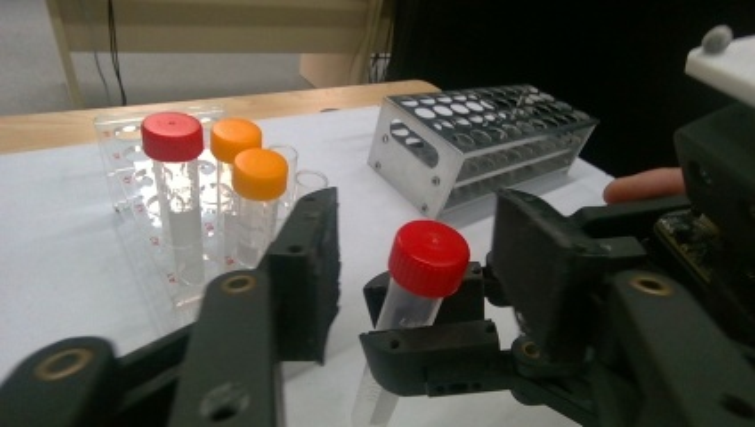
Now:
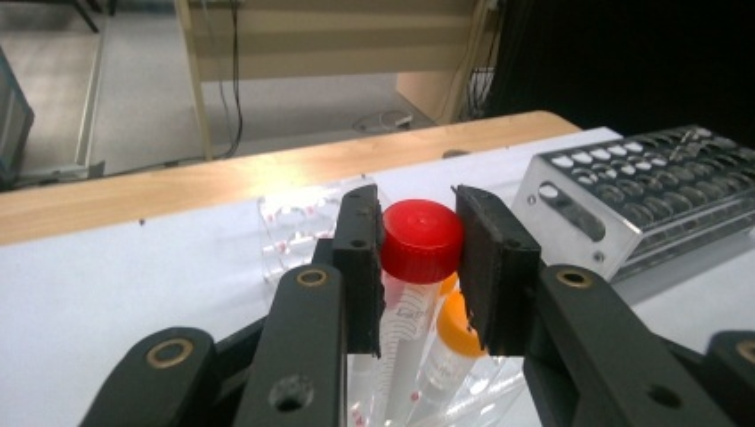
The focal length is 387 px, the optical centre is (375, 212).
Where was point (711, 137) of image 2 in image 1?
[537, 93]
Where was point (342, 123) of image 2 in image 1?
hidden
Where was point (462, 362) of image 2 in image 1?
[255, 209]
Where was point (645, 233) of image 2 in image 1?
[466, 154]
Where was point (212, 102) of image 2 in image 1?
[89, 78]
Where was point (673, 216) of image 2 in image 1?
[492, 143]
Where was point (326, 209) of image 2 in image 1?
hidden
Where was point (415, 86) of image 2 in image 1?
[318, 71]
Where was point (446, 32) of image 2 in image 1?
[344, 15]
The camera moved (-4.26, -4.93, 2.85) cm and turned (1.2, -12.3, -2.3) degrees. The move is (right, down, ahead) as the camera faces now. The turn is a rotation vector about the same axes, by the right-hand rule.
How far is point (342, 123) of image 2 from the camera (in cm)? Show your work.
Match in image 1: hidden, so can't triangulate
Depth by eye ≈ 195.6 cm
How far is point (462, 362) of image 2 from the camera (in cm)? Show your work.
Match in image 1: (255, 209)
Lens distortion: small
With the camera's turn undone = (255, 209) rotated by (-1.2, 12.3, 2.3) degrees = (342, 214)
Disparity in y = 214 − 362 = -148 px
Pixels from centre = 214 − 212 = 2 px
Depth = (focal length × move down − pixels from centre × move ahead) / disparity = (387 × (-4.93) − 2 × 2.85) / (-148) = (-1907.91 − 5.7) / (-148) = -1913.61 / (-148) = 12.9 cm
